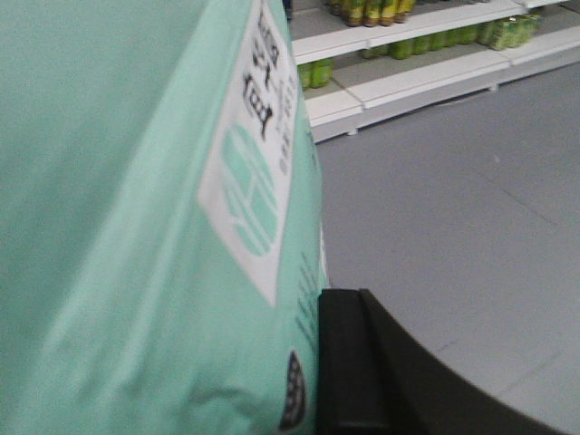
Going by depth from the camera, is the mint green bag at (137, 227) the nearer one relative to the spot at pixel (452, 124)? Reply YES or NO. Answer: YES
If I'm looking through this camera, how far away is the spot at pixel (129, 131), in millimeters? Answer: 99 millimeters
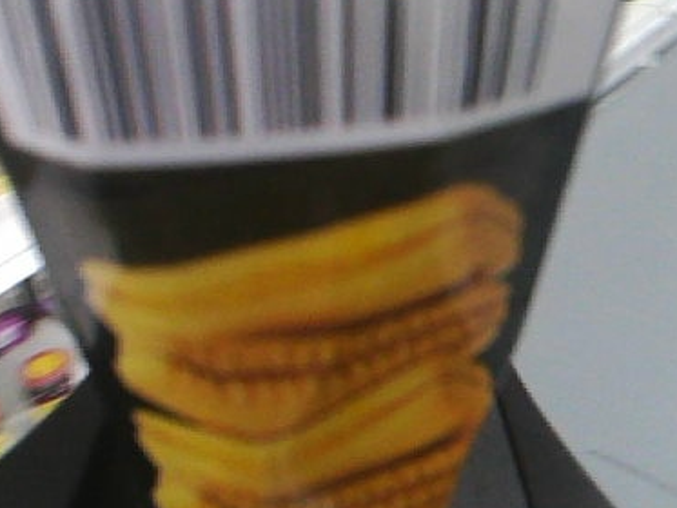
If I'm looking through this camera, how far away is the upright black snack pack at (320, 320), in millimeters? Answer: 65 millimeters
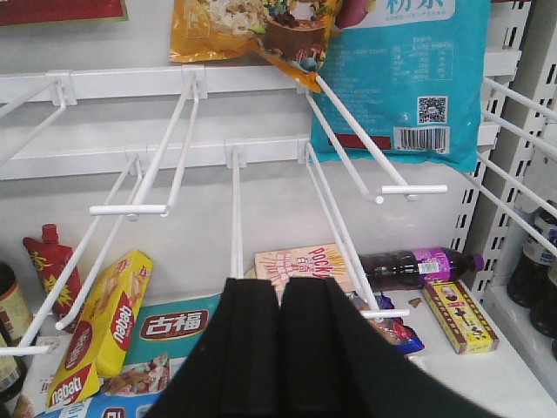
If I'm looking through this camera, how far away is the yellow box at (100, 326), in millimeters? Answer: 538 millimeters
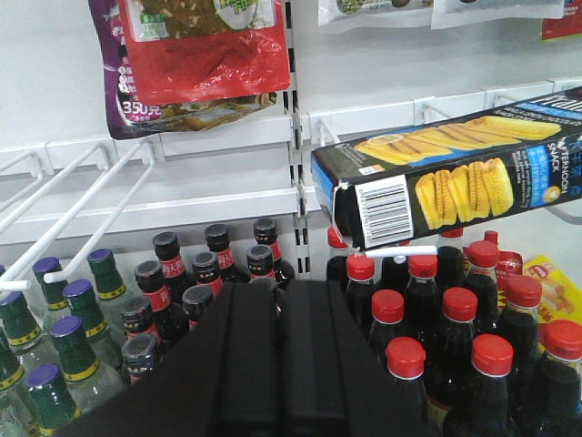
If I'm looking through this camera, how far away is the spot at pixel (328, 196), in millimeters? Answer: 237 millimeters
